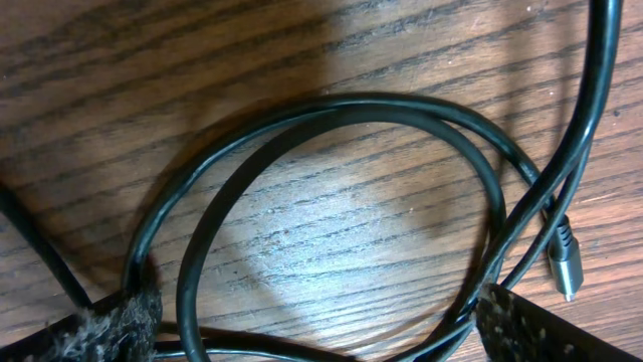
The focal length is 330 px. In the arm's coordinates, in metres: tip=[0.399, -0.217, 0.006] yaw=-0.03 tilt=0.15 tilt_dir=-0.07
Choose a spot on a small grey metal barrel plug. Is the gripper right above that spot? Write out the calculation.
Small grey metal barrel plug: at (565, 263)
Where the gripper would land: (313, 267)
Offset right in the image ≈ 0.089 m
Offset up in the image ≈ -0.004 m
Image right, in the arm's axes = (cos(yaw), sin(yaw)) = (cos(-0.03), sin(-0.03)) = (1.000, -0.030)
Image up, in the arm's axes = (-sin(yaw), cos(yaw)) = (0.030, 1.000)
Move = offset right × image right + offset up × image up = 0.089 × (1.000, -0.030) + (-0.004) × (0.030, 1.000) = (0.089, -0.007) m
Target = tip + move = (0.399, -0.217) + (0.089, -0.007) = (0.488, -0.224) m
Length of the move = √(0.089² + (-0.007)²) = 0.089 m
Lined up (within 0.02 m)? 0.089 ≥ 0.02, so no
